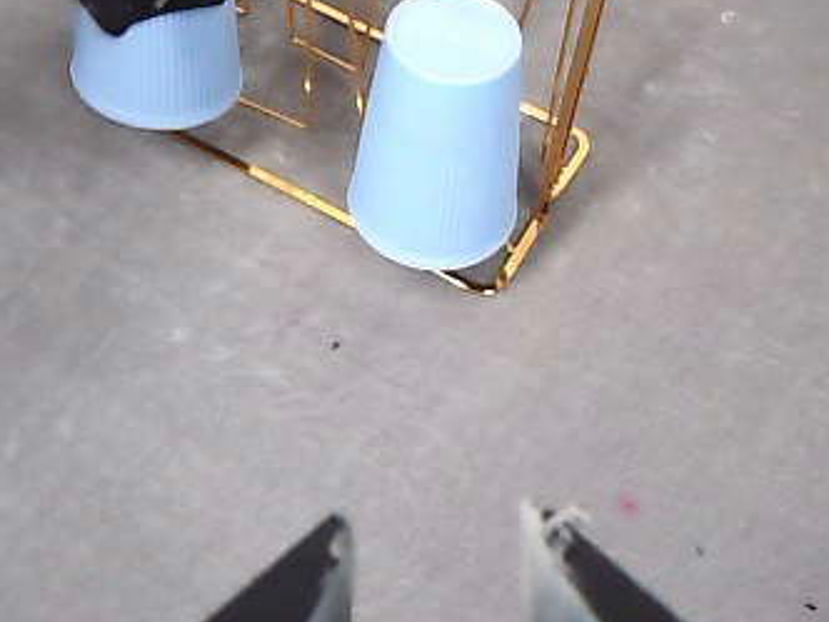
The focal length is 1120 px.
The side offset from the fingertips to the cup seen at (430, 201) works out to 0.011 metres to the left.
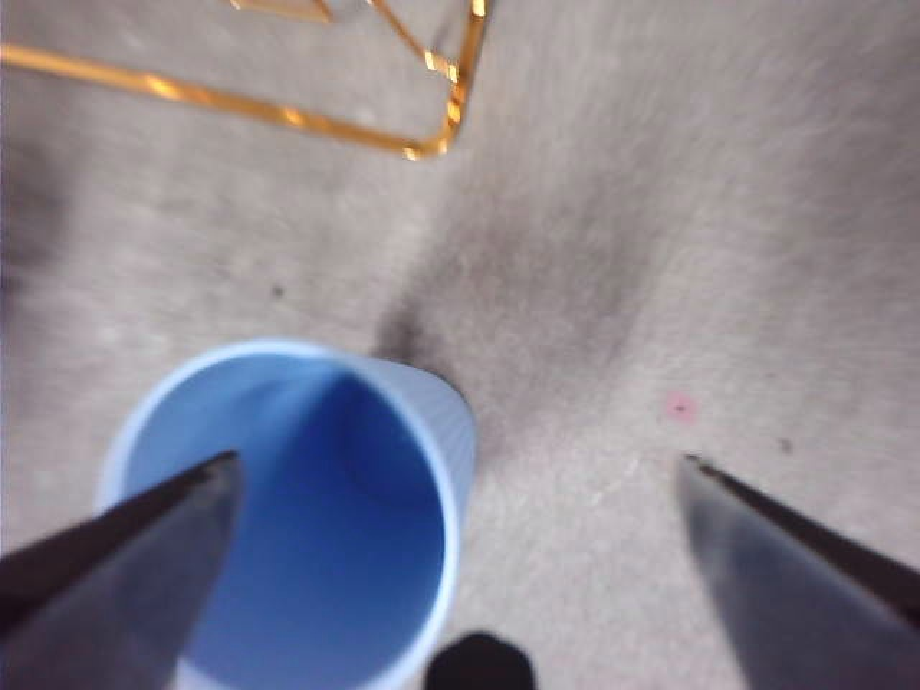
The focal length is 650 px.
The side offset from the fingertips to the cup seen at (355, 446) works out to 0.044 metres to the left.
